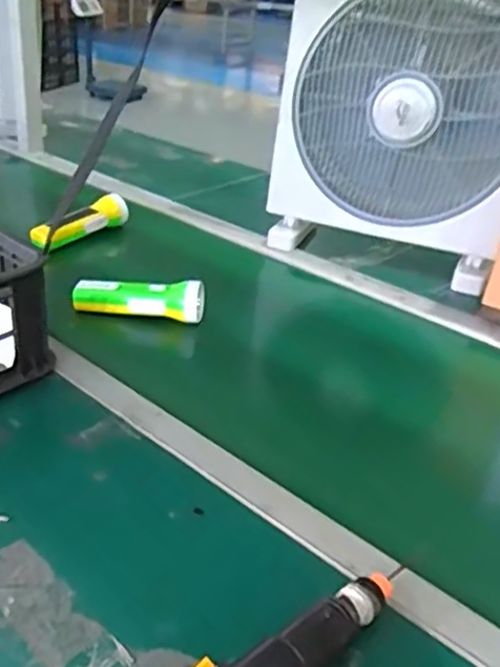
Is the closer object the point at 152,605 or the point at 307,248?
the point at 152,605

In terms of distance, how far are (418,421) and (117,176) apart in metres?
0.725

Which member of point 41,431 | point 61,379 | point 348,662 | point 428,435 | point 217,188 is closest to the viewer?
point 348,662

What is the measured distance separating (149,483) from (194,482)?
0.042m

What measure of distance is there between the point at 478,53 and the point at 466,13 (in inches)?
2.04

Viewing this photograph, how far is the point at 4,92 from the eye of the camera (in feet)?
4.768

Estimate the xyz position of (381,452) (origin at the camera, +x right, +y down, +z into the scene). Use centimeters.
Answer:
(21.8, 20.1, 115.8)

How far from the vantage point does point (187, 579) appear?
20.88 inches

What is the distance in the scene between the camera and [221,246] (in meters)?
1.160

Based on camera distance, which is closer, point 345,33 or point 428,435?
point 345,33

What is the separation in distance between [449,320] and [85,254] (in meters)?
0.590

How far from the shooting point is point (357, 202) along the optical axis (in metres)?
1.065

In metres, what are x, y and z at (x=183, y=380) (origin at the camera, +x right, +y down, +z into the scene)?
(-0.127, 0.088, 1.251)

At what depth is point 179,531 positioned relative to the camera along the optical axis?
22.41 inches

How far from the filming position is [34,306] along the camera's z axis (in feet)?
2.313

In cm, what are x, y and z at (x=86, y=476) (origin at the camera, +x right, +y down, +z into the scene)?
(-15.4, 13.4, 61.5)

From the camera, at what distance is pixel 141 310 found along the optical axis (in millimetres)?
880

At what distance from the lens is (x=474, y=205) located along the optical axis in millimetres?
1013

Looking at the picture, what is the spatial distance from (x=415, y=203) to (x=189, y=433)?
566mm

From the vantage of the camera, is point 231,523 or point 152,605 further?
point 231,523

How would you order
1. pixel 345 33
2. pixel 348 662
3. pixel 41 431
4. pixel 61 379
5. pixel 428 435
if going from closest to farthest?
pixel 348 662 < pixel 41 431 < pixel 61 379 < pixel 345 33 < pixel 428 435

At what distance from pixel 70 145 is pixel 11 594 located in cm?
135.8

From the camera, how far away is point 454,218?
1.035m
